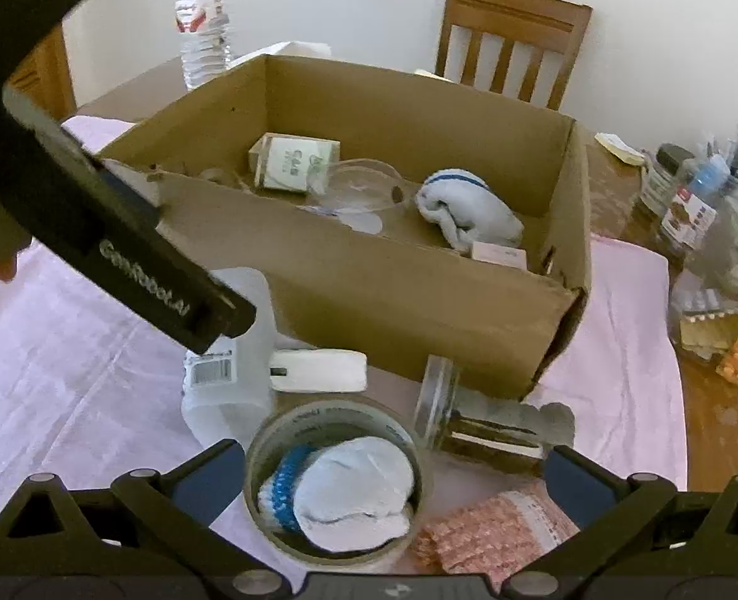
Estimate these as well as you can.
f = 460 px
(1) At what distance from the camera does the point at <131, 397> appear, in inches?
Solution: Maybe 10 inches.
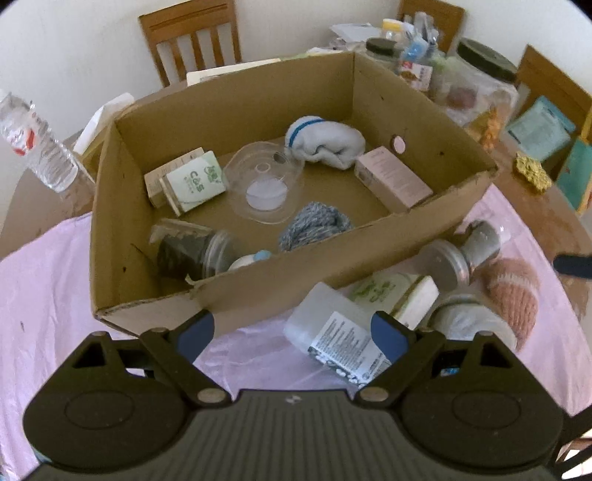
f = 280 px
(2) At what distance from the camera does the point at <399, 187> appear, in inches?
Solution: Maybe 10 inches.
